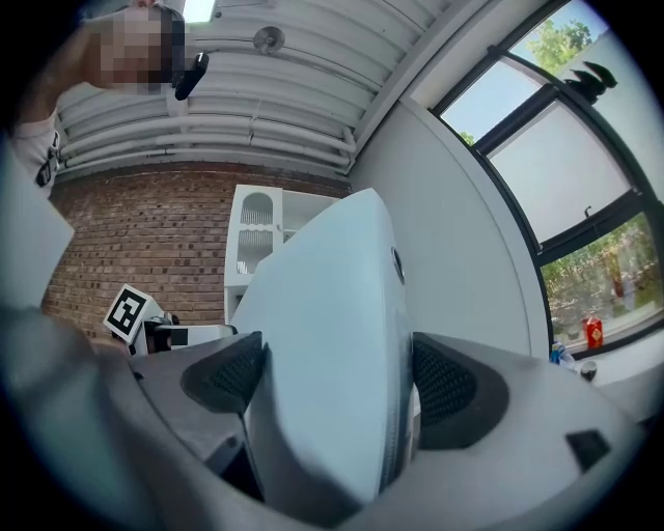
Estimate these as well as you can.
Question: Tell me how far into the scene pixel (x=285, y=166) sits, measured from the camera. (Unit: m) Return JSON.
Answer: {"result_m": 1.540}

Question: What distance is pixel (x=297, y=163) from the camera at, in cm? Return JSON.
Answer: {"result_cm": 152.1}

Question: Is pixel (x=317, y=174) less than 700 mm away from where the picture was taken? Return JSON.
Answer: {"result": false}

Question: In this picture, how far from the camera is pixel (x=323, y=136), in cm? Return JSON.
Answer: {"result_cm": 125.6}

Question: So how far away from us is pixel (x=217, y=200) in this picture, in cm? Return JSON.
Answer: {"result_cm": 112.2}

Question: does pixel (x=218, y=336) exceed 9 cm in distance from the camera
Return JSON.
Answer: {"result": true}

